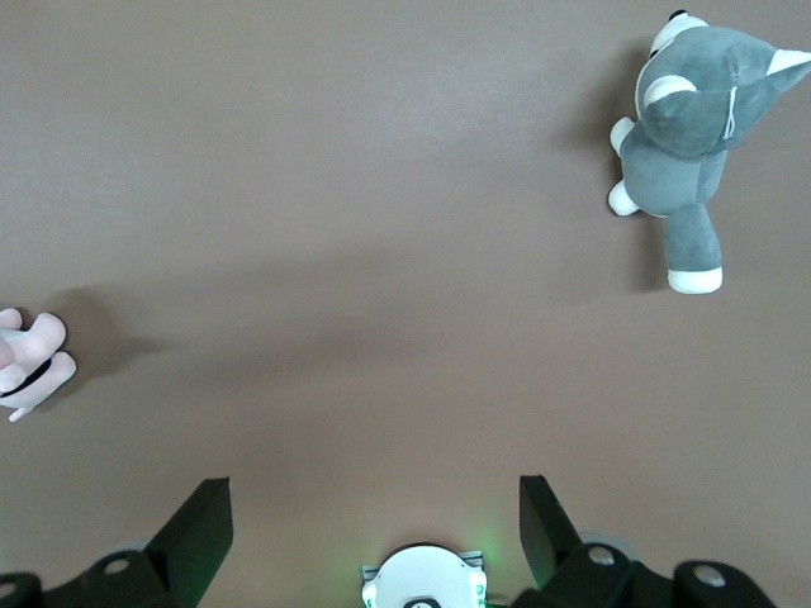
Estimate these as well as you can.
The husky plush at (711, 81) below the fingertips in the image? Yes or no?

No

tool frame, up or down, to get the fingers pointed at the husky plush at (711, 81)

Up

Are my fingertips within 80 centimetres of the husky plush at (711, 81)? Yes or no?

Yes

